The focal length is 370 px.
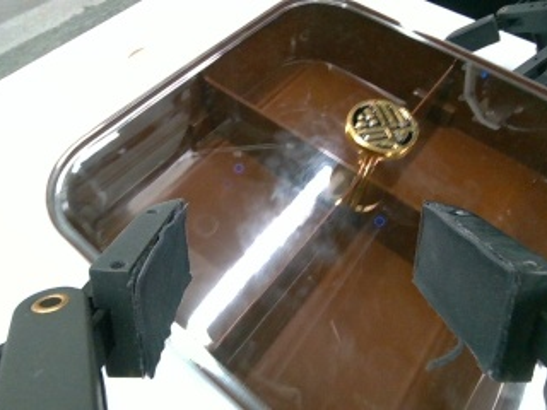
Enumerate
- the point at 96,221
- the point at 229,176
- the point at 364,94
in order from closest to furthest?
the point at 96,221 → the point at 229,176 → the point at 364,94

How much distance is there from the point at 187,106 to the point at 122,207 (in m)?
0.08

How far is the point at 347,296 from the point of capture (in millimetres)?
220

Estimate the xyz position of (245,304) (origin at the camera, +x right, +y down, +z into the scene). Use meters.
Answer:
(-0.016, 0.058, 0.215)

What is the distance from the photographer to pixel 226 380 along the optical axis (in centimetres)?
13.9

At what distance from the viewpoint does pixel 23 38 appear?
4.668 feet

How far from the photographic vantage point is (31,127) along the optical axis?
29.6cm

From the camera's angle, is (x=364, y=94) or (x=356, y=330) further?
(x=364, y=94)

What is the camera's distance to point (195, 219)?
9.59 inches

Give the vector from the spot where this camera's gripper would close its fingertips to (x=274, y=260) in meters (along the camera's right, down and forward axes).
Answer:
(-0.008, 0.027, 0.116)

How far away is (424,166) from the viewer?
26.6 centimetres

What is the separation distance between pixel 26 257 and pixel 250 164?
0.512 ft

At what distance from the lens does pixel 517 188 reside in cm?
25.8

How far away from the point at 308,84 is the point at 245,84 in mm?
59

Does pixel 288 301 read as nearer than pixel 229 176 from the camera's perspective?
Yes

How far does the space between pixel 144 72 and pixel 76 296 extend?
1.034ft

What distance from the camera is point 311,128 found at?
28.6 cm

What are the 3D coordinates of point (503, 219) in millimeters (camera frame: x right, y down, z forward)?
(153, 10, 247)

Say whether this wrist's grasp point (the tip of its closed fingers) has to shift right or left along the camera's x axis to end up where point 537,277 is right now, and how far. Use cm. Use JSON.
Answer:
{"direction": "right", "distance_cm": 3.9}

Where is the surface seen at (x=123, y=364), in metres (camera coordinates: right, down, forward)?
(-0.029, 0.031, 0.071)

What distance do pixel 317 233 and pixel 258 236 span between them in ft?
0.15

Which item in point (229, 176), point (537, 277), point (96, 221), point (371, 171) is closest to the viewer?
point (537, 277)

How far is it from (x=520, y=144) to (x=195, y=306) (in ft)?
0.80

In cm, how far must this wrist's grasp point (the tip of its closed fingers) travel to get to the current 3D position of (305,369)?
11.8

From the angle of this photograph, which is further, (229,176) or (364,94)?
(364,94)

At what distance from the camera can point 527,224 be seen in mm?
244

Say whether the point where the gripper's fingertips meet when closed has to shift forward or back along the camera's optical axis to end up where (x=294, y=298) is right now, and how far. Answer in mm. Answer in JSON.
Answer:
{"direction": "forward", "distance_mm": 104}
